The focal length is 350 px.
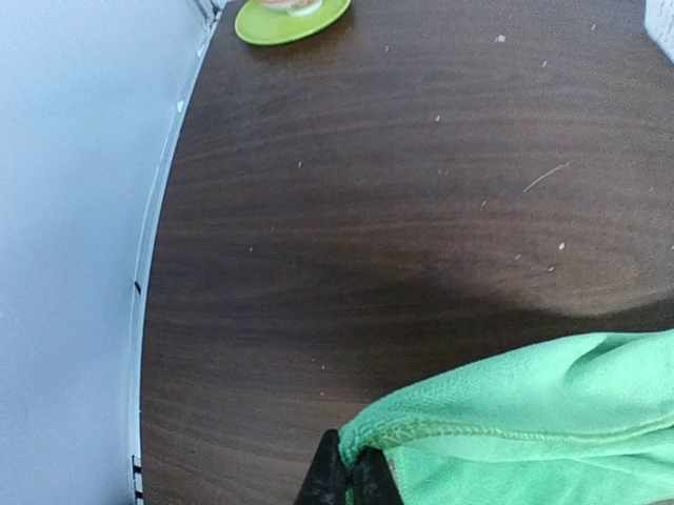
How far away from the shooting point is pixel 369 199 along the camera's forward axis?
0.28m

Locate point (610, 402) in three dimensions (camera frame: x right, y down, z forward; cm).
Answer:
(16.9, 8.9, 17.1)

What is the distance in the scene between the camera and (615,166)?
24.7cm

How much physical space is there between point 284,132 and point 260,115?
0.04m

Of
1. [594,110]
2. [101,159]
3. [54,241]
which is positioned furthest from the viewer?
[101,159]

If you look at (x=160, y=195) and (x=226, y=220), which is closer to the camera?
(x=226, y=220)

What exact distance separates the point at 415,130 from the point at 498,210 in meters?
0.10

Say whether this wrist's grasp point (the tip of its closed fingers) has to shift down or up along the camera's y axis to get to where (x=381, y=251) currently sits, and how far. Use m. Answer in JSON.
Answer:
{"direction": "up", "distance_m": 0.061}

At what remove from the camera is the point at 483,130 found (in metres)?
0.28

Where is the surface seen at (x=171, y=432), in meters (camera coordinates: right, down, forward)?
(-0.155, 0.151, 0.264)

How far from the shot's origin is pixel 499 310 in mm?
240

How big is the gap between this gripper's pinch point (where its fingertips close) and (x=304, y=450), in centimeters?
17.5

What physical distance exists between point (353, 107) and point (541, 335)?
0.838 feet

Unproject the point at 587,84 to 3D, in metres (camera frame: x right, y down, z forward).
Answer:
(0.246, -0.182, 0.273)

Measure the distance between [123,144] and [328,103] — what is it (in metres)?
0.23

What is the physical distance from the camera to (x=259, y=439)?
24.9 centimetres

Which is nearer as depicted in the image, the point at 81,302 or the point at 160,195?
the point at 81,302

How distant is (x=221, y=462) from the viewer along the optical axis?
0.25m

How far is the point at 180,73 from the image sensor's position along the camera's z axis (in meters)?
0.42

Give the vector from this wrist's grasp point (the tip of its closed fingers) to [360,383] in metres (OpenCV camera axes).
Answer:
(0.010, 0.035, 0.154)

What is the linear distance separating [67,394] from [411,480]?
0.30m

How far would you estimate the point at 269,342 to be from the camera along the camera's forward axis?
10.57 inches

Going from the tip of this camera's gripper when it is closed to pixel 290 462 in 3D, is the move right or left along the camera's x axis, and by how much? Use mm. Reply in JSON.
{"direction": "left", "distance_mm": 44}

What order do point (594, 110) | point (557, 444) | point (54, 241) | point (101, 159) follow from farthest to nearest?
point (101, 159) → point (594, 110) → point (54, 241) → point (557, 444)

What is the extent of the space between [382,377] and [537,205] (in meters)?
0.18

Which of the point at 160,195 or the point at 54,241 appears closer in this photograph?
the point at 54,241

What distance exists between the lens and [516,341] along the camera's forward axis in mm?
232
